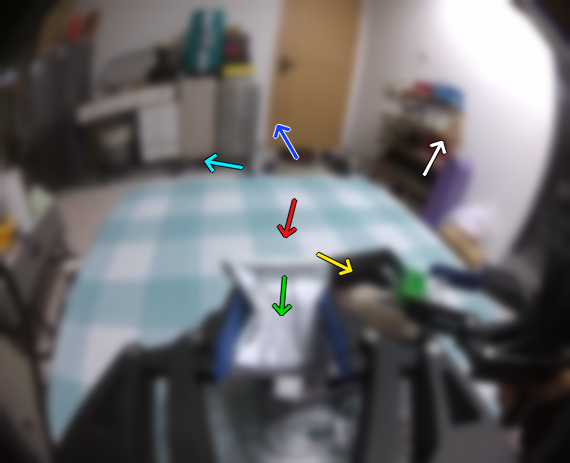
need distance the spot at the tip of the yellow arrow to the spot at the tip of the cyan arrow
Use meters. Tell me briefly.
Approximately 1.775m.
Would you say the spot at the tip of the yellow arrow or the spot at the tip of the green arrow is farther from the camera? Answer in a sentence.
The spot at the tip of the yellow arrow is the more distant one.
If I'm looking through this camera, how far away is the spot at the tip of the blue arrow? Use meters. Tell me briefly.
Looks like 2.143m.
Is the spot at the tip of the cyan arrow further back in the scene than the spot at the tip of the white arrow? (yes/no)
Yes.
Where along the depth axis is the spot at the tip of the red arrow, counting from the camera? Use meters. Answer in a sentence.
The spot at the tip of the red arrow sits about 0.352m away.
